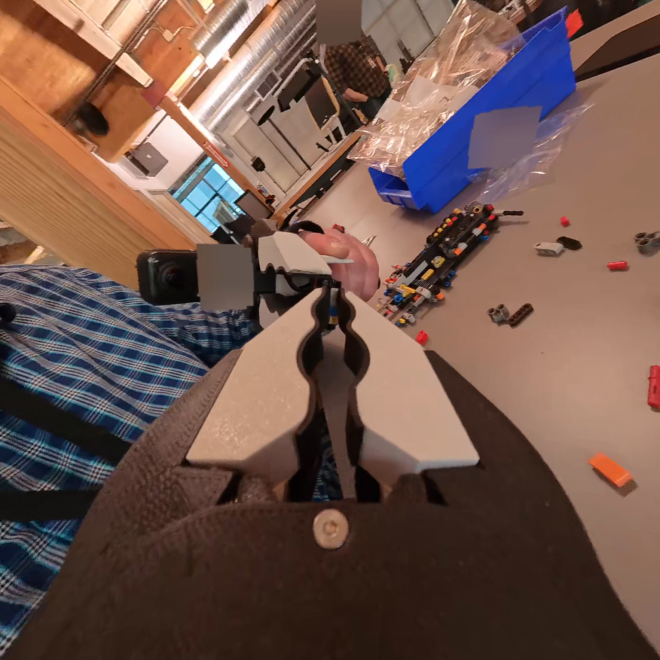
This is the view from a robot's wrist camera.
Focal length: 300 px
Q1. Say the depth of pixel 547,144. I need it in centimeters. Number only.
A1. 37.4

Q2. What is the true 3D distance from pixel 547,144 to pixel 159,85, in centimeters? Number only.
A2. 539.1

Q3. Estimate the depth separation of pixel 159,85 relative to pixel 308,265. I need it in centimeters. Number only.
A3. 382.6

Q4. 930 cm — is pixel 98,132 closer than that to the camera?
A4. yes

Q5. Work out how far pixel 222,76 is from the camera's viewpoint. I need it in centimeters. Number only.
A5. 473.0

Q6. Quick one: depth of pixel 478,72, in centimeters? Number only.
A6. 43.1

Q7. Please tell me the depth of pixel 235,416 as seen from the camera. I need it in centimeters. Number only.
A7. 7.4

